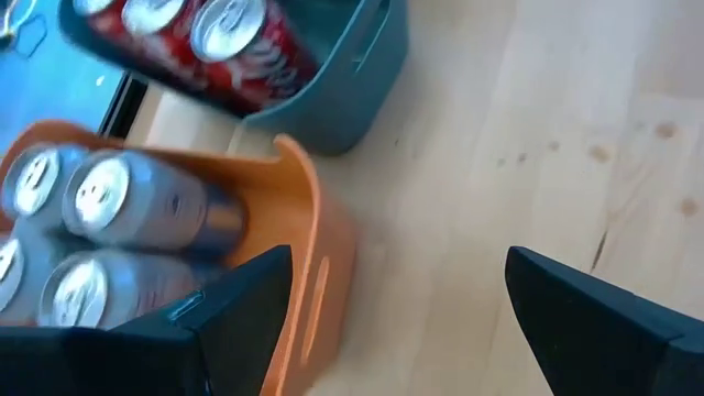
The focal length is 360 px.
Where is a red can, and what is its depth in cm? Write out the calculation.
Pixel: (260, 62)
Endpoints: (207, 76), (288, 23)
Span in pixels = sqrt((288 - 207)^2 + (76 - 23)^2) = 97 px
Physical span ≈ 6.8 cm
Distance = focal length * physical span / span in pixels = 360 * 6.8 / 97 = 25.2 cm
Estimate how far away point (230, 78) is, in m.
0.246
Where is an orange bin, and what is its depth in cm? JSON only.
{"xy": [299, 219], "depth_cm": 31.5}
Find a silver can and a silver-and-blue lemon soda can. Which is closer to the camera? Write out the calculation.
Silver can: at (42, 166), depth ≈ 25.2 cm
Silver-and-blue lemon soda can: at (140, 205), depth ≈ 22.7 cm
Depths: 22.7 < 25.2
Closer to the camera: silver-and-blue lemon soda can
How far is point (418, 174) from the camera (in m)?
0.296
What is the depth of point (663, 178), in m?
0.242
